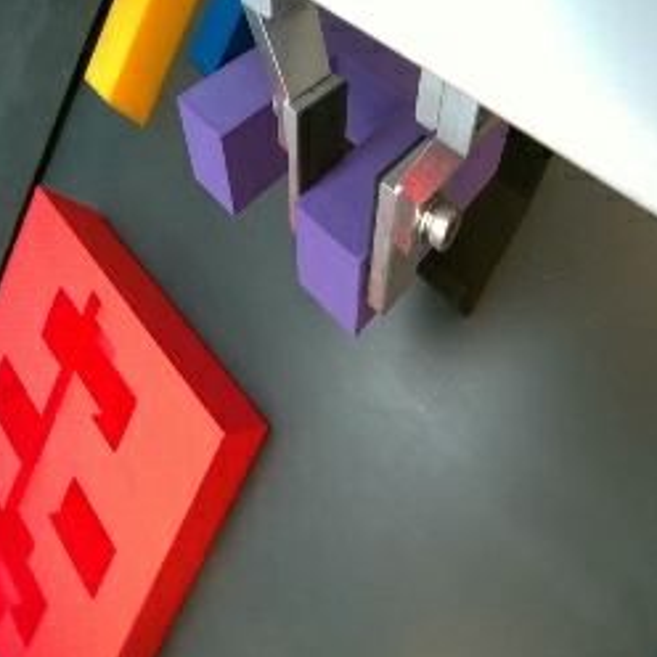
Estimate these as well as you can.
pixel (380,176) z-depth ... 4.8 inches.
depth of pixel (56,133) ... 15.8 inches.
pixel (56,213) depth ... 12.1 inches.
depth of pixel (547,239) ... 8.9 inches.
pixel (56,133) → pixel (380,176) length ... 16.3 inches.
